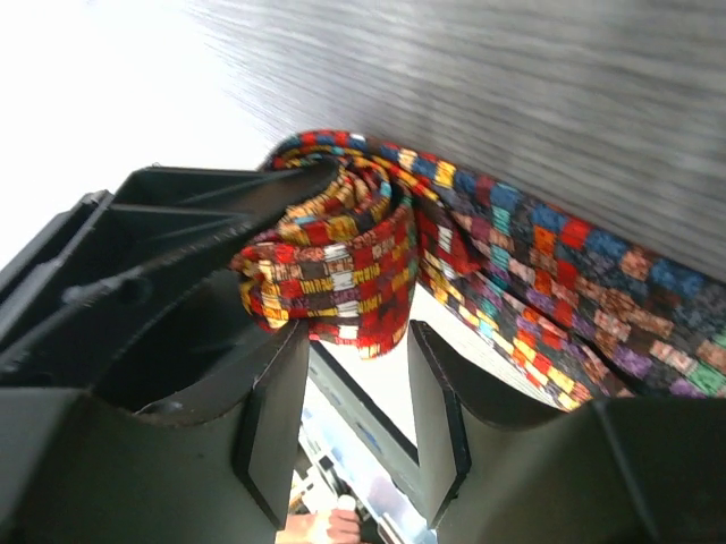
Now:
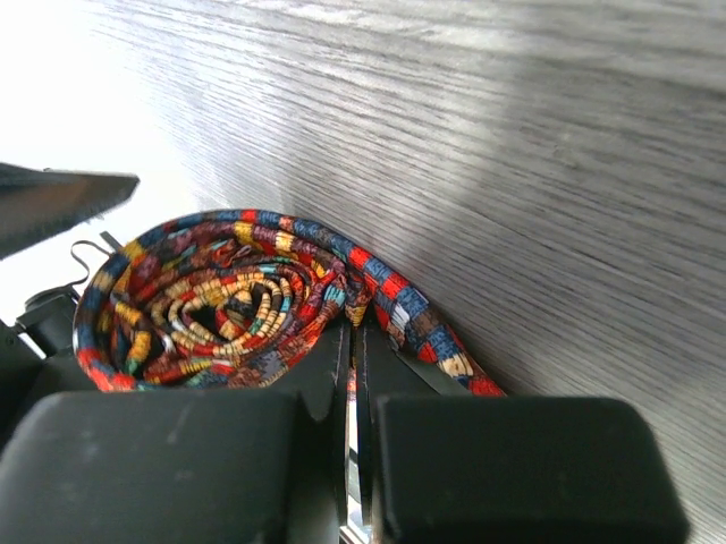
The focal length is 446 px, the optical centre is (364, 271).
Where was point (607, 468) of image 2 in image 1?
on the gripper
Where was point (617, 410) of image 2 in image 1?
on the gripper
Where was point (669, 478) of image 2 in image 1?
on the gripper
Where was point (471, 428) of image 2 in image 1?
on the gripper
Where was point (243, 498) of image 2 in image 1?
on the gripper
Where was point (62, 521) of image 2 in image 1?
on the gripper
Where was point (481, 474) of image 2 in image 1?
on the gripper
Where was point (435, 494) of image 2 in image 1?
on the gripper
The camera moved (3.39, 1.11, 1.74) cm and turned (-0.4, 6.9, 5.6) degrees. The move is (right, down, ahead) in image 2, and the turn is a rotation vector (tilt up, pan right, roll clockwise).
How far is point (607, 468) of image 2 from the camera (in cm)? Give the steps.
Same point in image 1: it moves with the camera, so can't triangulate
Depth by eye ≈ 3.0 cm
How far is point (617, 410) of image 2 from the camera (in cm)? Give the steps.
Same point in image 1: it moves with the camera, so can't triangulate
Depth by eye ≈ 3.3 cm
